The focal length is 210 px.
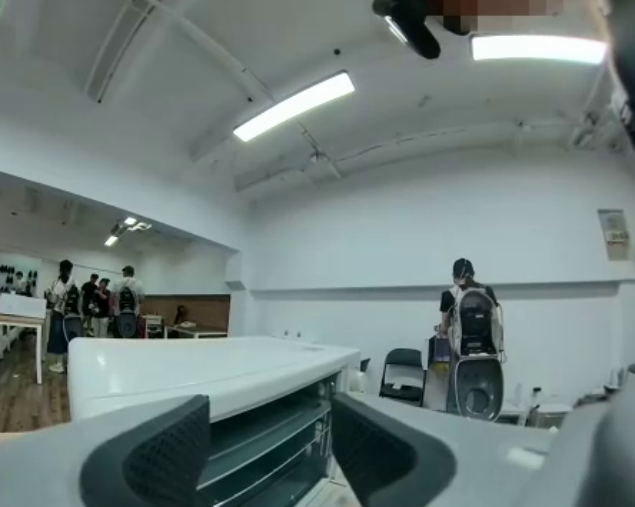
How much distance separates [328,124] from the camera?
2553 mm

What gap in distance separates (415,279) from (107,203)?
11.663ft

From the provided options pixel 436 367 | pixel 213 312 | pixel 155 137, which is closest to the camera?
pixel 436 367

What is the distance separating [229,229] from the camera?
337.1 centimetres

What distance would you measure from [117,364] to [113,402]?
86mm

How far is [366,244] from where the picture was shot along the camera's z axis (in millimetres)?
2731

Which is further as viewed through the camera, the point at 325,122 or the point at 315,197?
the point at 315,197

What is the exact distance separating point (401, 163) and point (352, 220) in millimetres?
993

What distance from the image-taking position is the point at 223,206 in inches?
130.37

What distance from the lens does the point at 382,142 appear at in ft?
8.140

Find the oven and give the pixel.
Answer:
(236,423)

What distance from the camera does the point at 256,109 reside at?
92.10 inches

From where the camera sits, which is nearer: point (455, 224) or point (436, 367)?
point (436, 367)

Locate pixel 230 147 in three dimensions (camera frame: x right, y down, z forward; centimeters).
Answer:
(-116.6, -155.5, 283.7)

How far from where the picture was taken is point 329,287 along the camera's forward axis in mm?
2805

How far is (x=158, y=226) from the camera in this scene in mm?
2433

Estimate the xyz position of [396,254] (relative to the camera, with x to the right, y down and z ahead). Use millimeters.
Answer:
(927, 2, 2535)

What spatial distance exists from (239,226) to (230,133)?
1.549 m
